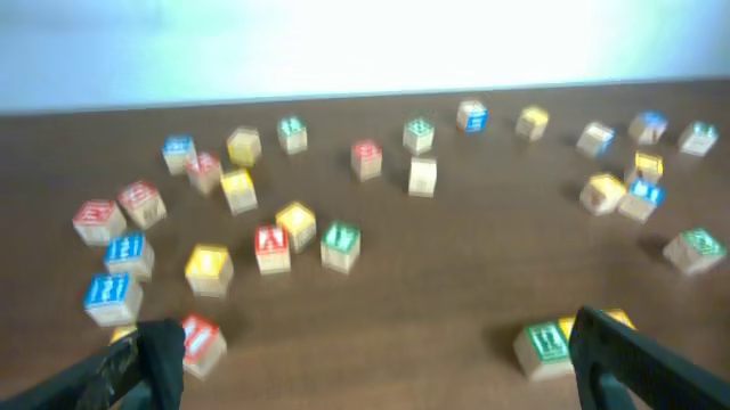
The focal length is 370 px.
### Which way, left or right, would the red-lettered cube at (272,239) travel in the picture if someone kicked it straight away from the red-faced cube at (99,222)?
right

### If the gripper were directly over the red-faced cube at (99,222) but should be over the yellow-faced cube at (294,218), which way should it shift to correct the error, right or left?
right

